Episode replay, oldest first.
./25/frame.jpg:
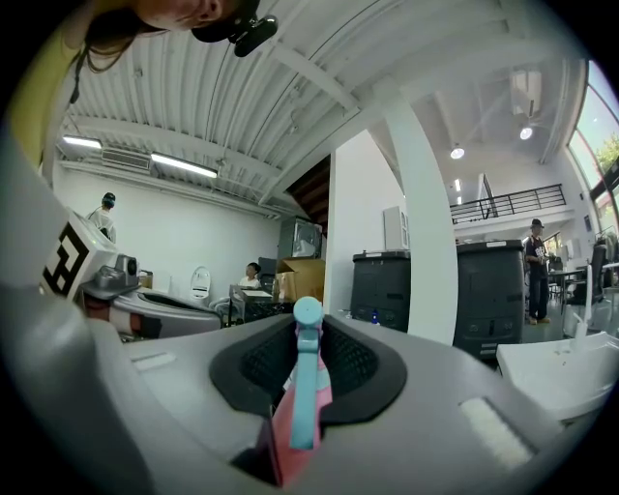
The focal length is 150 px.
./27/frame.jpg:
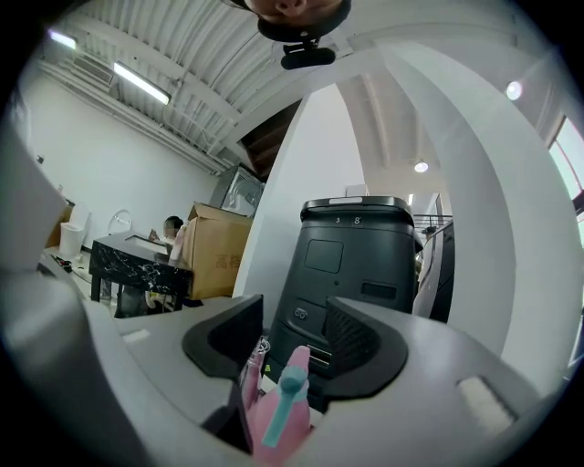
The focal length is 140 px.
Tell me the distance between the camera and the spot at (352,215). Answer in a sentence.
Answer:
Relative to the camera, the spot at (352,215) sits at a depth of 0.52 m.
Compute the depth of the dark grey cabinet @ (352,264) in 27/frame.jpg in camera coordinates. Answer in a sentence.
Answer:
From where the picture was taken, the dark grey cabinet @ (352,264) in 27/frame.jpg is about 0.46 m away.
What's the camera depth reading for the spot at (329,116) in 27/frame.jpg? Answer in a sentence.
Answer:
In camera coordinates, the spot at (329,116) in 27/frame.jpg has a depth of 1.36 m.
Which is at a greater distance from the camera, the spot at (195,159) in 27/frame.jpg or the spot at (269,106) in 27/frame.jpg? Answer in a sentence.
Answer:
Between the spot at (195,159) in 27/frame.jpg and the spot at (269,106) in 27/frame.jpg, the greater distance from the camera belongs to the spot at (195,159) in 27/frame.jpg.
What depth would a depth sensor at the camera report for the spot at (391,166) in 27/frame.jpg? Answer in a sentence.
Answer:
The z-distance from the camera to the spot at (391,166) in 27/frame.jpg is 4.83 m.
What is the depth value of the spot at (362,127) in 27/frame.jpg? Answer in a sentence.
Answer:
Seen from the camera, the spot at (362,127) in 27/frame.jpg lies at a depth of 3.93 m.
